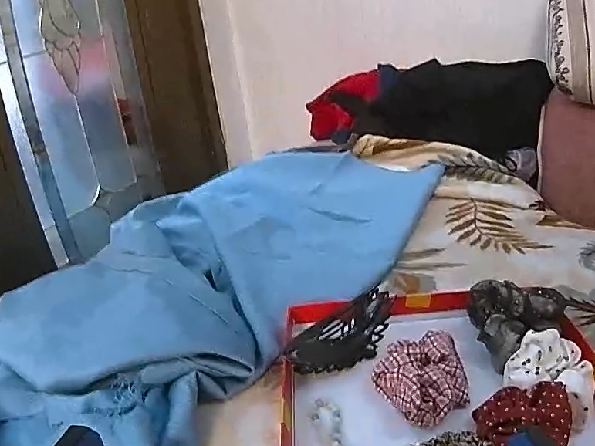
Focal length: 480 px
Prompt: From the camera's view, does putting your hand on the right side of the white scrunchie @ (544, 355) and pushing move the white scrunchie @ (544, 355) toward the plaid scrunchie @ (420, 376)?
Options: yes | no
Response: yes

Prompt: Would lifting the plaid scrunchie @ (420, 376) straight up in the picture leave it on the left side of the image?
Options: yes | no
Response: no

Prompt: After img = np.fliplr(img), which side of the black hair clip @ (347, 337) is the white scrunchie @ (544, 355) on, right or left?
Options: right | left
Response: left

